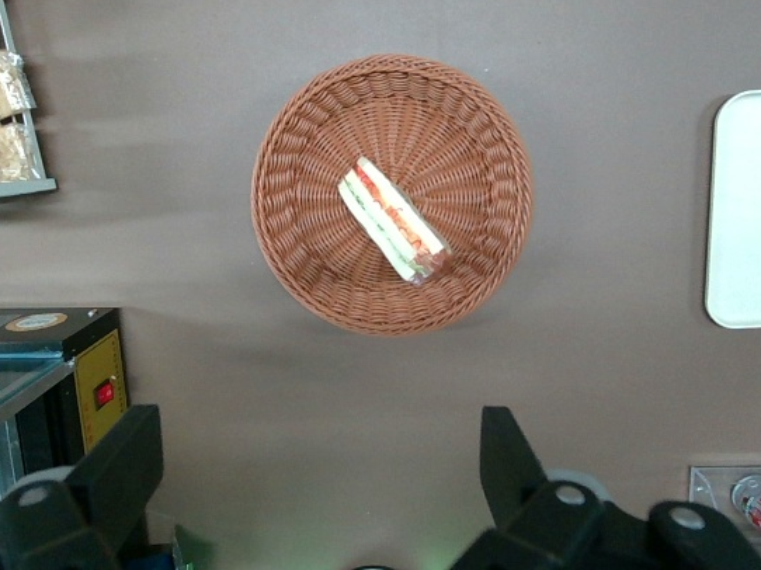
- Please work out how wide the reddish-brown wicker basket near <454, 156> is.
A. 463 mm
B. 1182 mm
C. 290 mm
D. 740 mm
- C
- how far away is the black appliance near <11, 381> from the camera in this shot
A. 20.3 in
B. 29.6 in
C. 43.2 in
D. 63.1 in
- A
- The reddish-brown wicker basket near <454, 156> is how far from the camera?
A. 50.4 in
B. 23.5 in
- B
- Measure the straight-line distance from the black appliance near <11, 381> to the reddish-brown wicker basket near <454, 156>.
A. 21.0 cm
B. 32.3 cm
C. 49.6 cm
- C
